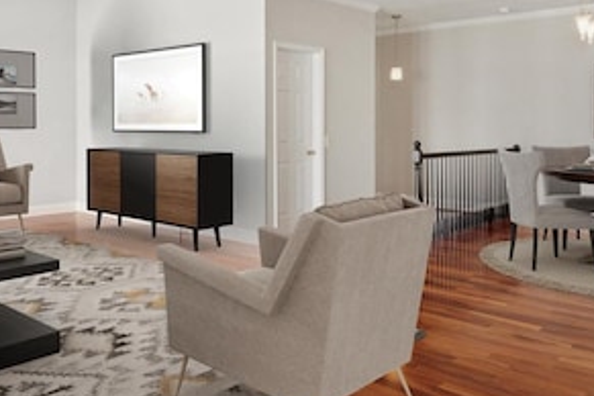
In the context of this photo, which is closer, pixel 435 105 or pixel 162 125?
pixel 162 125

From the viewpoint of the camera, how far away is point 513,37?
8.03m

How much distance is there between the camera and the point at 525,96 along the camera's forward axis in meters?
8.00

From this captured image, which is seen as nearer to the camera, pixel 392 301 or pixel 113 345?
pixel 392 301

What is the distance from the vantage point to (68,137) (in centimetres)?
811

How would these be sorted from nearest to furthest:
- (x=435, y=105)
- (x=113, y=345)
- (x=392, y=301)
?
1. (x=392, y=301)
2. (x=113, y=345)
3. (x=435, y=105)

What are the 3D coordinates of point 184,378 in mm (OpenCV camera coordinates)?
(-518, 808, 2942)

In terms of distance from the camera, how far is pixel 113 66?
24.5 feet

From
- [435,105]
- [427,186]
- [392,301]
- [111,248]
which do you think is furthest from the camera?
[435,105]

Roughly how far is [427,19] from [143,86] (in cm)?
384

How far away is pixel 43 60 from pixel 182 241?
3.34 meters

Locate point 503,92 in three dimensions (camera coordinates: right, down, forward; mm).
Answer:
(2580, -1357, 8199)

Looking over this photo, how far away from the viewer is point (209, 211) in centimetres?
595

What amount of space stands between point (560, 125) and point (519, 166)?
283 cm

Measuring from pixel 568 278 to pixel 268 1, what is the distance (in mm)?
3456

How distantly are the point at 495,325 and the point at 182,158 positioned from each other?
128 inches

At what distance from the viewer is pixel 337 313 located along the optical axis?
2134 millimetres

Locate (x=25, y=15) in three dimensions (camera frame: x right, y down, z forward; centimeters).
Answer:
(-340, -229, 754)

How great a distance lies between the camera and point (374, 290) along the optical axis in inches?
90.3

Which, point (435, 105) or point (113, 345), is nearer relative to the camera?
point (113, 345)

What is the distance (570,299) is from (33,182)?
6.19 m

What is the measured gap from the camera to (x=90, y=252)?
5.61m

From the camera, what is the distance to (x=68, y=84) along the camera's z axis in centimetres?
805
